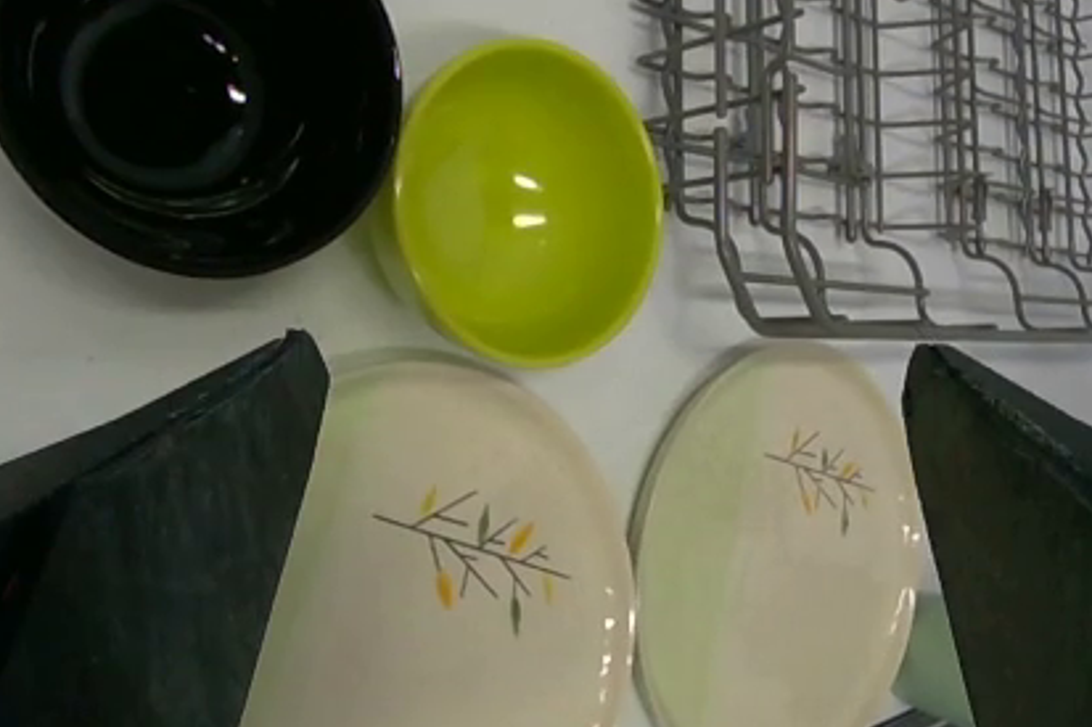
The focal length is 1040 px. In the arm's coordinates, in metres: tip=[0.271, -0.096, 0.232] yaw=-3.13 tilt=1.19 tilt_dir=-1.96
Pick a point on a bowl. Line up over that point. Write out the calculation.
Bowl: pixel (186, 56)
Going straight down, the gripper lands at: (120, 366)
Error right in the picture ≈ 0.006 m
Error up in the picture ≈ 0.094 m
Picture right, in the arm's axes = (cos(yaw), sin(yaw)) = (cos(-3.13), sin(-3.13)) = (-1.000, -0.012)
Picture up, in the arm's axes = (-sin(yaw), cos(yaw)) = (0.012, -1.000)
Move = error right * picture right + error up * picture up = 0.006 * (-1.000, -0.012) + 0.094 * (0.012, -1.000) = (-0.005, -0.094) m
Goal = tip + move = (0.271, -0.096) + (-0.005, -0.094) = (0.266, -0.190) m
Length of the move = sqrt((-0.005)^2 + (-0.094)^2) = 0.094 m
Lined up to begin with (within 0.02 m)? 0.094 >= 0.02, so no
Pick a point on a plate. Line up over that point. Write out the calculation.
Plate: pixel (778, 522)
Going straight down, the gripper lands at: (120, 366)
Error right in the picture ≈ 0.302 m
Error up in the picture ≈ -0.068 m
Picture right, in the arm's axes = (cos(yaw), sin(yaw)) = (cos(-3.13), sin(-3.13)) = (-1.000, -0.012)
Picture up, in the arm's axes = (-sin(yaw), cos(yaw)) = (0.012, -1.000)
Move = error right * picture right + error up * picture up = 0.302 * (-1.000, -0.012) + (-0.068) * (0.012, -1.000) = (-0.303, 0.064) m
Goal = tip + move = (0.271, -0.096) + (-0.303, 0.064) = (-0.032, -0.032) m
Length of the move = sqrt((-0.303)^2 + 0.064^2) = 0.310 m
Lined up to begin with (within 0.02 m)? 0.310 >= 0.02, so no
